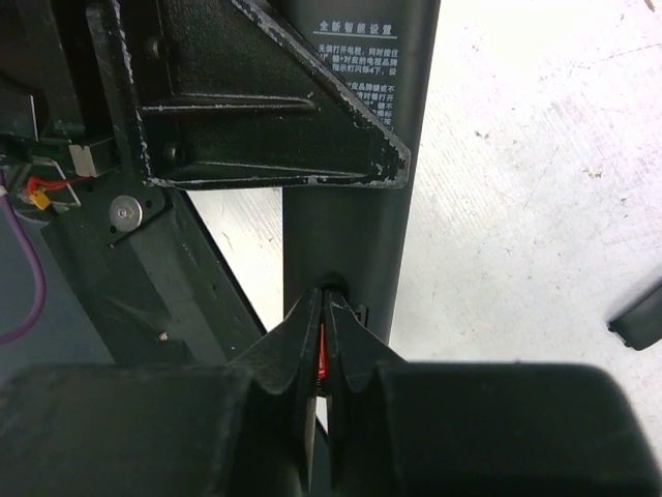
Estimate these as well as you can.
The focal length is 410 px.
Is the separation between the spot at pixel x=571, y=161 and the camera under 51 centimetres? Yes
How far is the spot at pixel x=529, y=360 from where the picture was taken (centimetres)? About 29.4 centimetres
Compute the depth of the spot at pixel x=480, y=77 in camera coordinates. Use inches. About 11.2 inches
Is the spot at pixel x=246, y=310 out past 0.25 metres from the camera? Yes
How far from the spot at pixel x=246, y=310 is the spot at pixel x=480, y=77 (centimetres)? About 24.7 centimetres
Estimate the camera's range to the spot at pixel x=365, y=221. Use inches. About 5.7 inches
